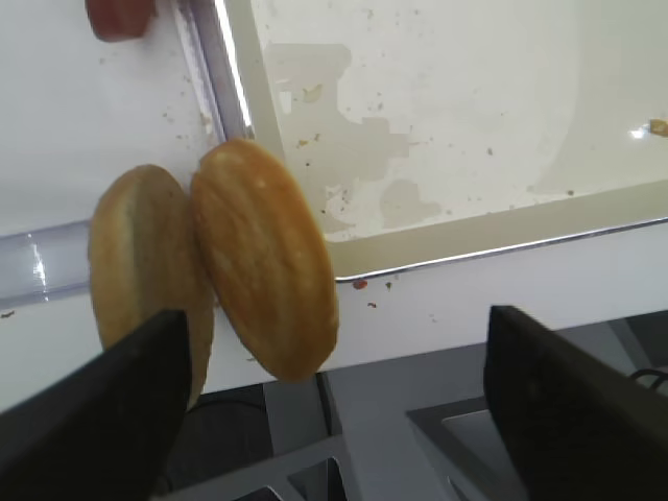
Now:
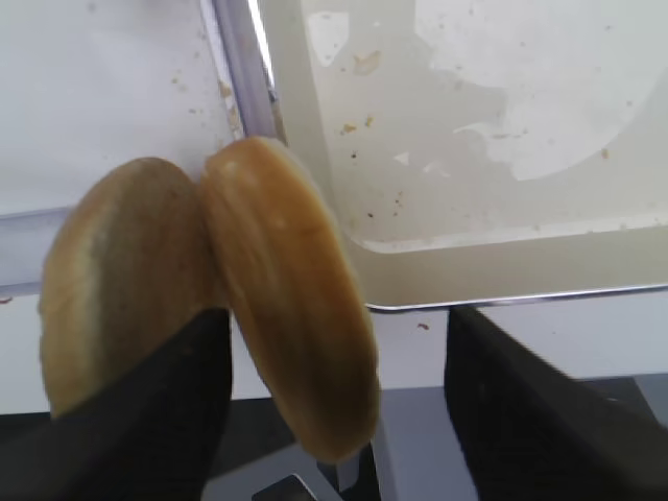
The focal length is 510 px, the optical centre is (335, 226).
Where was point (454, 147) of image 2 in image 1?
[382, 153]
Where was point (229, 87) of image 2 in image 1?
[208, 117]
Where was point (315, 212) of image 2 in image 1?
[286, 175]
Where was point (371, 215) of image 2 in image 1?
[323, 211]
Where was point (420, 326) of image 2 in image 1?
[369, 304]
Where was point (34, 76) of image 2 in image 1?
[50, 115]
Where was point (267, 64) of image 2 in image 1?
[239, 95]
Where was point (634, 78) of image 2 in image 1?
[501, 96]
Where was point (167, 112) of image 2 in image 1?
[159, 138]
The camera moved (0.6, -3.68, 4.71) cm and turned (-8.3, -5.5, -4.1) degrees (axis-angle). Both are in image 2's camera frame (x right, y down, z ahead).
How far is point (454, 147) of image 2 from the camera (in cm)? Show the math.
Match in image 1: (382, 153)
Lens distortion: small
Without the rotation = (382, 153) rotated by (8.3, 5.5, 4.1) degrees = (442, 79)
Shift in y = 79 − 147 = -68 px
Pixels from centre = 79 − 226 = -147 px
Depth = (focal length × move down − pixels from centre × move ahead) ÷ shift = (510 × (-3.68) − (-147) × 4.71) ÷ (-68) = (-1876.8 − (-692.37)) ÷ (-68) = -1184.43 ÷ (-68) = 17.4 cm
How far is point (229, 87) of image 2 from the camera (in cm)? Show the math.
Match in image 1: (208, 117)
Lens distortion: small
Without the rotation = (208, 117) rotated by (8.3, 5.5, 4.1) degrees = (266, 32)
Shift in y = 32 − 87 = -55 px
Pixels from centre = 32 − 226 = -194 px
Depth = (focal length × move down − pixels from centre × move ahead) ÷ shift = (510 × (-3.68) − (-194) × 4.71) ÷ (-55) = (-1876.8 − (-913.74)) ÷ (-55) = -963.06 ÷ (-55) = 17.5 cm
